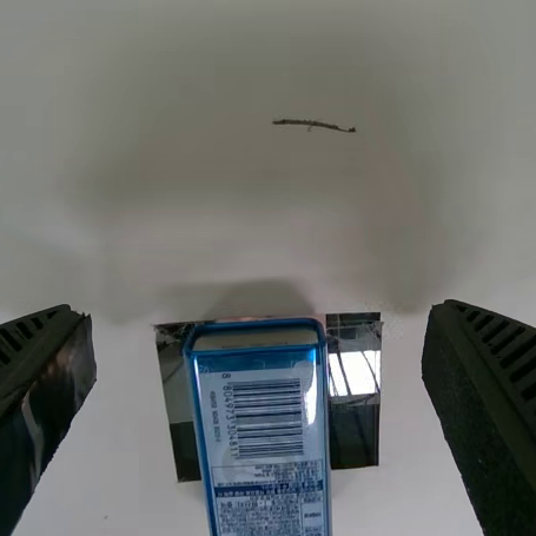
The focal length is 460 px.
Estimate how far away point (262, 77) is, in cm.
11.9
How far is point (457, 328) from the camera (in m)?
0.106
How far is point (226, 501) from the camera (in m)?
0.136
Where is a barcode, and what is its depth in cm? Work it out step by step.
Pixel: (268, 405)
Edges: (236, 421), (301, 416)
Apparent size = √((301 - 236)² + (421 - 416)²) = 65 px
Real size ≈ 1.8 cm
Depth = focal length × real size / apparent size = 460 × 1.8 / 65 = 12.7 cm
